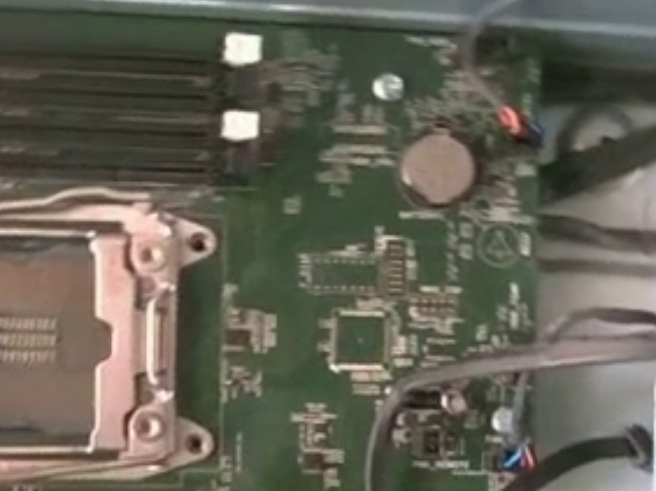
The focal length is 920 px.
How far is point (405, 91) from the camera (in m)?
0.263
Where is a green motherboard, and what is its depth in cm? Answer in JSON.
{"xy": [343, 196], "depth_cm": 26.0}
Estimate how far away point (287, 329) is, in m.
0.258
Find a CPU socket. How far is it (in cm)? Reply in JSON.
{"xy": [17, 317], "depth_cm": 24.8}
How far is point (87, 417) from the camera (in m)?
0.249
